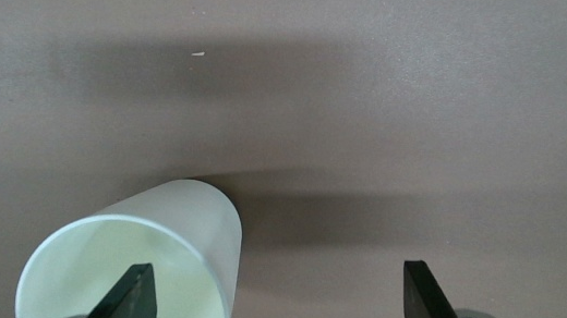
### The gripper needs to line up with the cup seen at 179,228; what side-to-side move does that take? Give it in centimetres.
Left 3.5 centimetres.

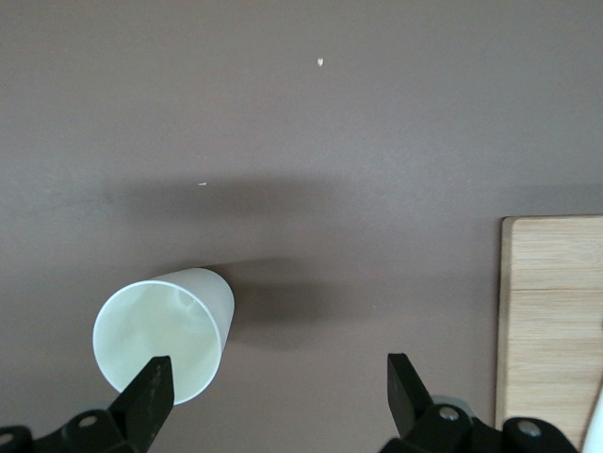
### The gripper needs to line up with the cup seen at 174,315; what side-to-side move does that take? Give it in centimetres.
Left 8.8 centimetres.

